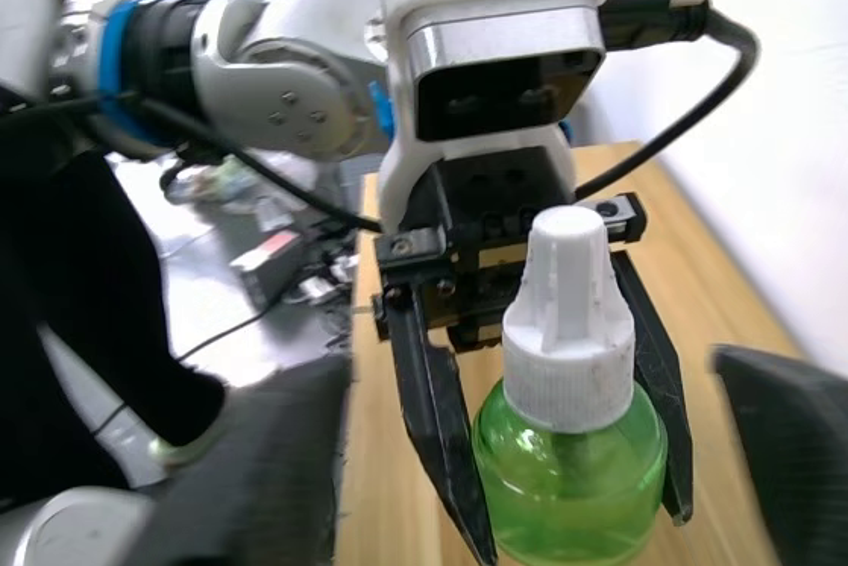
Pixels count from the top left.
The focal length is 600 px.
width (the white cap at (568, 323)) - 0.02 m
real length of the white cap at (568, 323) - 0.04 m
